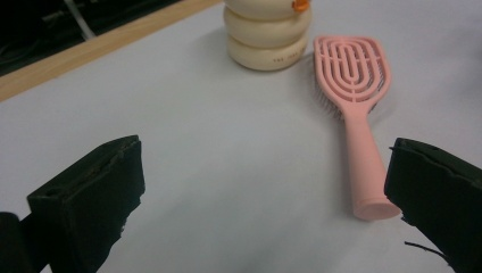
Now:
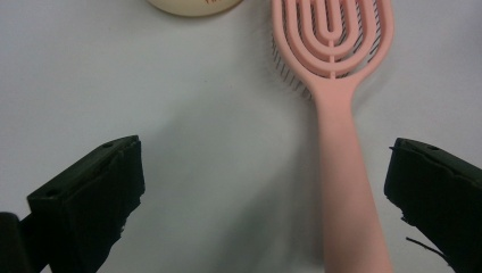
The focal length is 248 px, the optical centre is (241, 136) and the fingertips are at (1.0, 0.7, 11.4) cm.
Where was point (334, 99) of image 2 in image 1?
[356, 114]
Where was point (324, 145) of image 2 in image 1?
[349, 144]
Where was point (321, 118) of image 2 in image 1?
[347, 127]
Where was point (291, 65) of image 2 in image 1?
[327, 92]
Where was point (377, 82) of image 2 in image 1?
[386, 112]
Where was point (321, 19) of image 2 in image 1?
[345, 70]
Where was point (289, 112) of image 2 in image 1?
[325, 125]
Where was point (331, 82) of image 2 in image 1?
[353, 104]
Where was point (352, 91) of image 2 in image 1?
[368, 109]
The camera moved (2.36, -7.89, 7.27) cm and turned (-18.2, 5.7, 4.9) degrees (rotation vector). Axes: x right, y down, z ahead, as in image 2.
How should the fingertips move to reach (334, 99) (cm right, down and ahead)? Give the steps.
Match in image 1: (356, 114)
Lens distortion: small
With the camera's turn undone = (356, 114) rotated by (18.2, -5.7, -4.9) degrees = (330, 23)
Disparity in y = 23 − 99 = -76 px
Pixels from centre = 23 − 136 = -113 px
Depth = (focal length × move down − pixels from centre × move ahead) ÷ disparity = (248 × (-7.89) − (-113) × 7.27) ÷ (-76) = (-1956.72 − (-821.51)) ÷ (-76) = -1135.21 ÷ (-76) = 14.9 cm
Right of the camera = (x − centre x) × depth ÷ focal length = (334 − 241) × 14.9 ÷ 248 = 5.6 cm
Down from the camera = (y − centre y) × depth ÷ focal length = (99 − 136) × 14.9 ÷ 248 = -2.2 cm
Offset = (right, down, depth) − fingertips = (5.6, -2.2, 14.9) − (1.0, 0.7, 11.4) = (4.6, -2.9, 3.5) cm
Between the fingers? no
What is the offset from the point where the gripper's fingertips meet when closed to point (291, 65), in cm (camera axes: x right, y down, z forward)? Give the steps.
Match in image 1: (327, 92)
Lens distortion: small
With the camera's turn undone = (327, 92) rotated by (18.2, -5.7, -4.9) degrees = (301, -2)
Disparity in y = -2 − 65 = -67 px
Pixels from centre = -2 − 136 = -138 px
Depth = (focal length × move down − pixels from centre × move ahead) ÷ disparity = (248 × (-7.89) − (-138) × 7.27) ÷ (-67) = (-1956.72 − (-1003.26)) ÷ (-67) = -953.46 ÷ (-67) = 14.2 cm
Right of the camera = (x − centre x) × depth ÷ focal length = (291 − 241) × 14.2 ÷ 248 = 2.9 cm
Down from the camera = (y − centre y) × depth ÷ focal length = (65 − 136) × 14.2 ÷ 248 = -4.1 cm
Offset = (right, down, depth) − fingertips = (2.9, -4.1, 14.2) − (1.0, 0.7, 11.4) = (1.9, -4.8, 2.8) cm
Between the fingers? no
